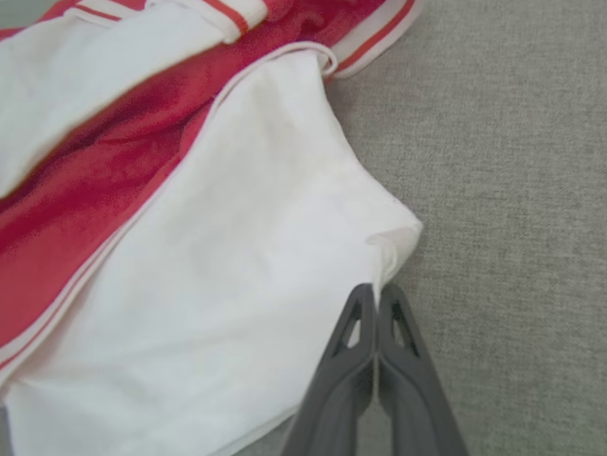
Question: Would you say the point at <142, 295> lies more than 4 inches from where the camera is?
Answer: Yes.

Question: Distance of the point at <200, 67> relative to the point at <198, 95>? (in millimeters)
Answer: 9

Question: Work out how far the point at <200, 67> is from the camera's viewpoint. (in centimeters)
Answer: 14.2

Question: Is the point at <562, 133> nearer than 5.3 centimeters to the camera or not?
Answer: No.

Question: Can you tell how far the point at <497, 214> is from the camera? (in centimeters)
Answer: 12.1

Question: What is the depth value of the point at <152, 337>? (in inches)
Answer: 5.0

